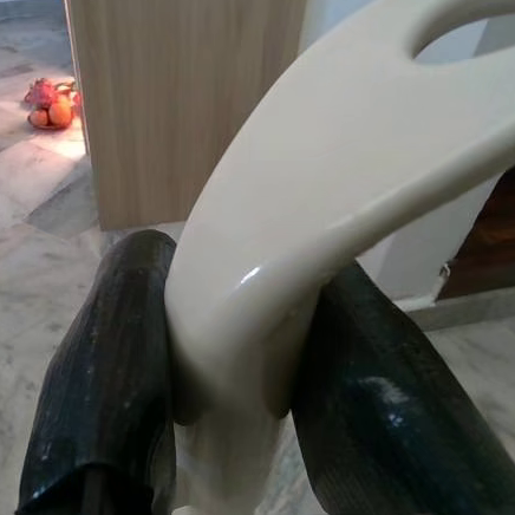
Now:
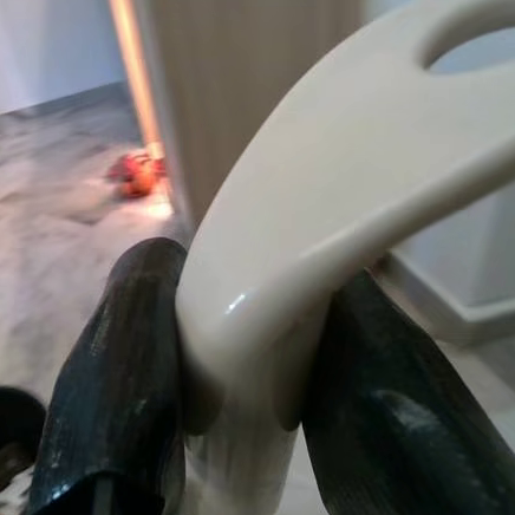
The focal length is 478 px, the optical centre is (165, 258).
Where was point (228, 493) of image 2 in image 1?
on the gripper
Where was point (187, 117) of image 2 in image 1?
[96, 39]
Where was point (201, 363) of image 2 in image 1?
on the gripper
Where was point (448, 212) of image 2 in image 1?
on the gripper
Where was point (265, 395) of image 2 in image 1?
on the gripper
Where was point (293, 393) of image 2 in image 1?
on the gripper
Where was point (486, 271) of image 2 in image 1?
[390, 268]
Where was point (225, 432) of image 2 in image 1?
on the gripper
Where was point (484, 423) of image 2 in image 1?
on the gripper
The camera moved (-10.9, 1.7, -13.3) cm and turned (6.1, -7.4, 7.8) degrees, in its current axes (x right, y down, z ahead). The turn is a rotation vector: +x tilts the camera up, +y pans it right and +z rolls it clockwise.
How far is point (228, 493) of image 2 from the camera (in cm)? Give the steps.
Match in image 1: it moves with the camera, so can't triangulate
Depth by eye ≈ 9.2 cm
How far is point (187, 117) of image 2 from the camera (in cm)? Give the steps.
Match in image 1: (96, 39)
Lens distortion: small
With the camera's turn undone = (96, 39) rotated by (-6.1, 7.4, -7.8) degrees = (135, 107)
Parallax in x = 135 - 187 = -52 px
Pixels from centre = 135 - 165 = -30 px
Depth = (focal length × move right - pixels from centre × move ahead) / parallax = (478 × (-10.9) - (-30) × (-13.3)) / (-52) = (-5210.2 - 399) / (-52) = -5609.2 / (-52) = 107.9 cm
